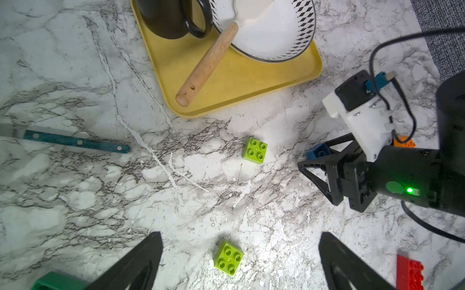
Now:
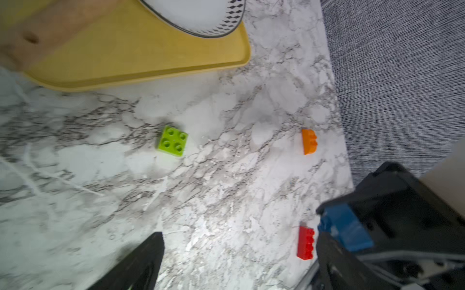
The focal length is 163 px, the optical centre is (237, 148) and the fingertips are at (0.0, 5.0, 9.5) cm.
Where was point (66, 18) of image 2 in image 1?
[204, 71]
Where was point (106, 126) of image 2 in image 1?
[210, 141]
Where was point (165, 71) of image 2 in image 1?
[249, 95]
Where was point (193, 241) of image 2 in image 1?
[272, 243]
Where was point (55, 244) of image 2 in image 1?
[181, 222]
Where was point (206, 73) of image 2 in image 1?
[280, 91]
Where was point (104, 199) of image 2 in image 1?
[208, 194]
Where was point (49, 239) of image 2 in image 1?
[178, 218]
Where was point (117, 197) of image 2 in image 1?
[216, 194]
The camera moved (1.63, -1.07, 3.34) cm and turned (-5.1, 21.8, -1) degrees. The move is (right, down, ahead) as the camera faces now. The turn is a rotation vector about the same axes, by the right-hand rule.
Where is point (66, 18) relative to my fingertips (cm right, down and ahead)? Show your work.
Match in image 1: (204, 71)
Lens distortion: small
With the camera's turn undone = (204, 71) rotated by (5.1, -21.8, 1) degrees = (128, 35)
Disparity in x = 128 - 66 = 62 px
Pixels from centre = 128 - 237 = -109 px
Depth = (focal length * move right - pixels from centre * move ahead) / disparity = (163 * 1.63 - (-109) * 3.34) / 62 = (265.69 - (-364.06)) / 62 = 629.75 / 62 = 10.2 cm
Right of the camera: about -10.7 cm
Down from the camera: about -7.6 cm
From the fingertips = (right, down, depth) - fingertips = (-10.7, -7.6, 10.2) - (0.0, 5.0, 9.5) = (-10.7, -12.6, 0.7) cm
Between the fingers? no
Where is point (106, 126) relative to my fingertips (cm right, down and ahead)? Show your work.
Match in image 1: (210, 141)
Lens distortion: small
With the camera's turn undone = (210, 141) rotated by (5.1, -21.8, 1) degrees = (138, 123)
Disparity in x = 138 - 106 = 32 px
Pixels from centre = 138 - 237 = -99 px
Depth = (focal length * move right - pixels from centre * move ahead) / disparity = (163 * 1.63 - (-99) * 3.34) / 32 = (265.69 - (-330.66)) / 32 = 596.35 / 32 = 18.6 cm
Right of the camera: about -15.1 cm
Down from the camera: about -2.3 cm
From the fingertips = (right, down, depth) - fingertips = (-15.1, -2.3, 18.6) - (0.0, 5.0, 9.5) = (-15.1, -7.3, 9.1) cm
Between the fingers? no
